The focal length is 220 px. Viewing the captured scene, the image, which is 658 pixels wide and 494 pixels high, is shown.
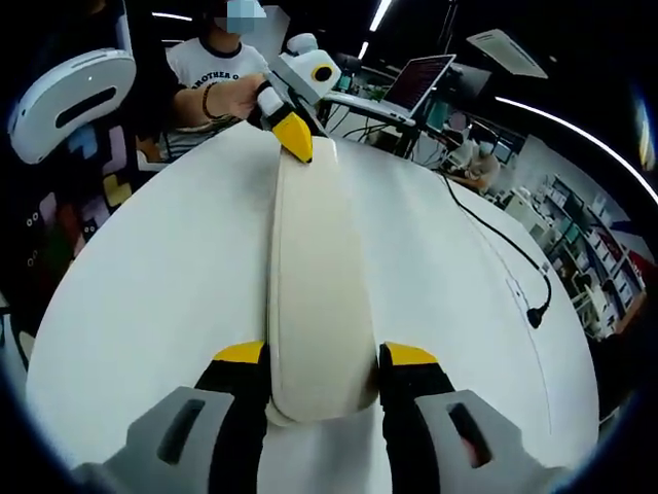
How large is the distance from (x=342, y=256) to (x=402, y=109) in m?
0.572

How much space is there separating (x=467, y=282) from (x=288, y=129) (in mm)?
274

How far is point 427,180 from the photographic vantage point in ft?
1.647

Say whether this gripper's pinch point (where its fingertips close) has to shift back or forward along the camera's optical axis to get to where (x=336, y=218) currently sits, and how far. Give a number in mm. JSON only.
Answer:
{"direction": "forward", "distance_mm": 24}

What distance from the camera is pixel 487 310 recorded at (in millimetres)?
209

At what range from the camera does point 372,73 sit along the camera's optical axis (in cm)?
385.4

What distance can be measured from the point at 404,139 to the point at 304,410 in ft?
2.570

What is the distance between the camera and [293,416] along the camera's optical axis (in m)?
0.079

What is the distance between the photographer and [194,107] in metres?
0.277

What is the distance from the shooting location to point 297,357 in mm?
95

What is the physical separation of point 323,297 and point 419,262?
16.3cm

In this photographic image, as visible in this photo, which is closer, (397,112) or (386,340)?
(386,340)

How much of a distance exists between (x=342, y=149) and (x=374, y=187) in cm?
17.4

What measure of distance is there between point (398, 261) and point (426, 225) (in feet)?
0.405

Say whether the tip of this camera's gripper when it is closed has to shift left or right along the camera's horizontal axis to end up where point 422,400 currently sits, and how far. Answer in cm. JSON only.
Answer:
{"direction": "right", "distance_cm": 2.1}

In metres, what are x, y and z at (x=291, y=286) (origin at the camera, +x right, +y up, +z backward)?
(-0.019, -0.022, -0.116)

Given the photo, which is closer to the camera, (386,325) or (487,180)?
(386,325)

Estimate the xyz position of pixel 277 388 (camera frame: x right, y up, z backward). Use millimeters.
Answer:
(-23, -67, -85)

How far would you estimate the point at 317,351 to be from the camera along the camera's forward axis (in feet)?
0.325

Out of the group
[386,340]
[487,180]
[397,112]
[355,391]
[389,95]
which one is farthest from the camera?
[487,180]

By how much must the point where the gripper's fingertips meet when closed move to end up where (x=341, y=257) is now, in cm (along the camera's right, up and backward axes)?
(-0.2, 4.8, -0.7)

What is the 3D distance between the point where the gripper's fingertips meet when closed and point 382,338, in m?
0.043

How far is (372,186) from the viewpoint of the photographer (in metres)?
0.351

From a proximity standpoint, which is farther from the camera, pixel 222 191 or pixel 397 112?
pixel 397 112

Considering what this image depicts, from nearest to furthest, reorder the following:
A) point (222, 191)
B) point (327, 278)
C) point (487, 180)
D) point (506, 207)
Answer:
point (327, 278) → point (222, 191) → point (487, 180) → point (506, 207)

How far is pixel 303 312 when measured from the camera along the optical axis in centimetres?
11.0

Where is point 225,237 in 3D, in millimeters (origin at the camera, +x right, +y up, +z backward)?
(-91, 9, -182)
